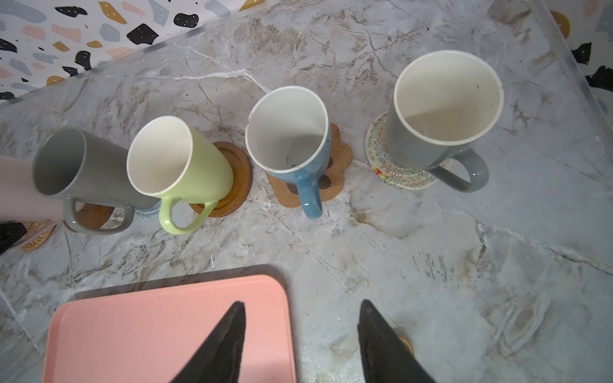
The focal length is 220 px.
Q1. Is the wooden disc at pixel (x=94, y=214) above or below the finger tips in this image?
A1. above

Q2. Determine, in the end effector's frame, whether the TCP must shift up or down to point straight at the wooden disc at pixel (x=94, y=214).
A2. down

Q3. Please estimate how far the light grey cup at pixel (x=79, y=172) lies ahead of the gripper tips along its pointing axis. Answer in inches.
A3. roughly 6.2 inches

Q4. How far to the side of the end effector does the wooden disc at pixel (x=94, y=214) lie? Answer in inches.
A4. left by 13.6 inches

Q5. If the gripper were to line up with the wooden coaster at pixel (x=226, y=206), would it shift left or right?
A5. left

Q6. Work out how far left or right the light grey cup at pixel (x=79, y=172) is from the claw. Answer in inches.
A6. left by 9.4 inches

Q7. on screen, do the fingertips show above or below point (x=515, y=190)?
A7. below

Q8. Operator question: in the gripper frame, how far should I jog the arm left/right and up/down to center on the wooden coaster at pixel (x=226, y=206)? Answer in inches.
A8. left by 4.1 inches; down by 2.8 inches

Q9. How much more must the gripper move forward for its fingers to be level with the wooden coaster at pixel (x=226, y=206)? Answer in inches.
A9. roughly 8.0 inches

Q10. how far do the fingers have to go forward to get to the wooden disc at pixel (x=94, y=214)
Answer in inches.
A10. roughly 9.8 inches

